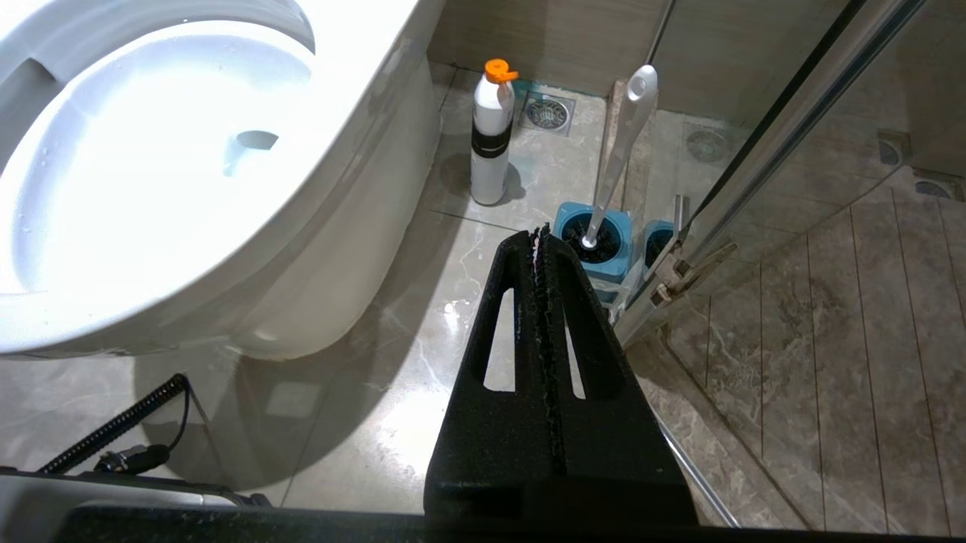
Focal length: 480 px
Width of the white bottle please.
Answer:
approx. 2.2 inches
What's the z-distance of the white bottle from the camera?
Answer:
approx. 25.9 inches
